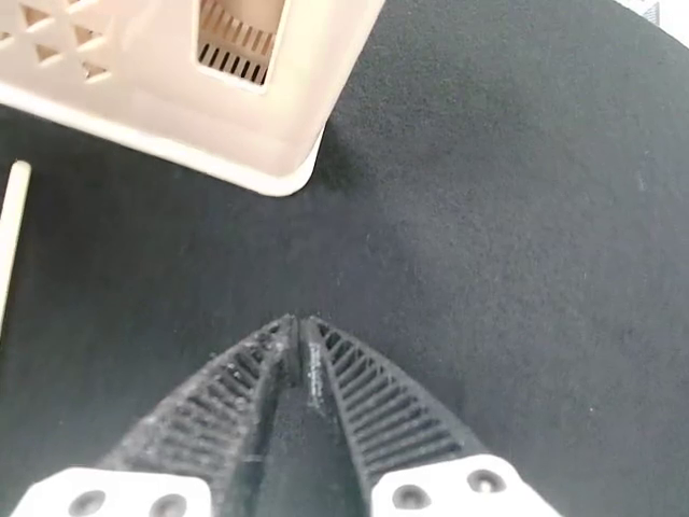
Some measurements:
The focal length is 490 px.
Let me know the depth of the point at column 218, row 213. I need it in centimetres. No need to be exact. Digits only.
19
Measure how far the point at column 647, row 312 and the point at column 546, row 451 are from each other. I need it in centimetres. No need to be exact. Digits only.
9
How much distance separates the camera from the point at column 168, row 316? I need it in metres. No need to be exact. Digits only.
0.17
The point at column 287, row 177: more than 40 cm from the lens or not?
Nope.
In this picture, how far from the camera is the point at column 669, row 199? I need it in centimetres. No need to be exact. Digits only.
27
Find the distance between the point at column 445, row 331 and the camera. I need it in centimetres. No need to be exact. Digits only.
20
